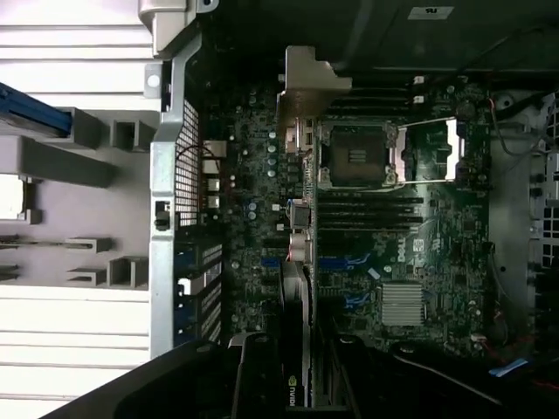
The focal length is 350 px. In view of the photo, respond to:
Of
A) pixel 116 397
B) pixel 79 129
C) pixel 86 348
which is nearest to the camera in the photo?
pixel 116 397

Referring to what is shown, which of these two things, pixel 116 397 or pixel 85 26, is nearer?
pixel 116 397

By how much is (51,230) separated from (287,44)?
0.34 m

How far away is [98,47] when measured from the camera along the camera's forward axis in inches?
15.87

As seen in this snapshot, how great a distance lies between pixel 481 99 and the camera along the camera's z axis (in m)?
0.37

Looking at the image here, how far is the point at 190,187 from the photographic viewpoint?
1.048 ft

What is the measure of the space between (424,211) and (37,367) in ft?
1.58

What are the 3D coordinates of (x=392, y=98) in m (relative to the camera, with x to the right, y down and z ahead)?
(0.122, -0.124, 0.367)

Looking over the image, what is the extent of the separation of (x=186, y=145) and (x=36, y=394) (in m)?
0.36

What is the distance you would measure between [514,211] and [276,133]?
0.912 ft

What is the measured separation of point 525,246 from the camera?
37.8 centimetres

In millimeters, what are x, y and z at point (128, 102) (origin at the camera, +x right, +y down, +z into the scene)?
(-176, -131, 402)

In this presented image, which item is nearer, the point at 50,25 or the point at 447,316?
the point at 447,316

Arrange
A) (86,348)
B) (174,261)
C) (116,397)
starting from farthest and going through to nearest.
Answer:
1. (86,348)
2. (174,261)
3. (116,397)

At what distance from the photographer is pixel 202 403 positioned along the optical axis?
3.76 inches

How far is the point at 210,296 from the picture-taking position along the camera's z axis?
0.32 metres

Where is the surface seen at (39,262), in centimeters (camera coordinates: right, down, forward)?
(-28.1, 5.7, 40.0)

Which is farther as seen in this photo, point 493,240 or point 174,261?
point 493,240

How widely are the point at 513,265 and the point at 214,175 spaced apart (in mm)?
343

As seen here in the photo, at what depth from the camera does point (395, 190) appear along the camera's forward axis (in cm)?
36.9

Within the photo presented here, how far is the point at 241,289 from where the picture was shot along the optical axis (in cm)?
37.7

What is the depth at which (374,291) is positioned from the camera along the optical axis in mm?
370

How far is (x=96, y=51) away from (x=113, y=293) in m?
0.29
